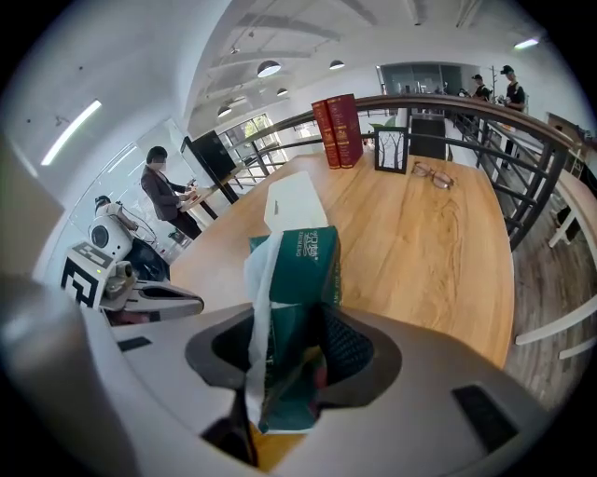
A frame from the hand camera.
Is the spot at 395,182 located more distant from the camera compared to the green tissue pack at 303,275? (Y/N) Y
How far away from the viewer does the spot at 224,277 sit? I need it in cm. About 36.9 cm
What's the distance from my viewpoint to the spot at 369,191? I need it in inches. About 15.3 in
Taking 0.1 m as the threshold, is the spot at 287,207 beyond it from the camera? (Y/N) Y
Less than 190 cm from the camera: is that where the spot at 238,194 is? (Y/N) N
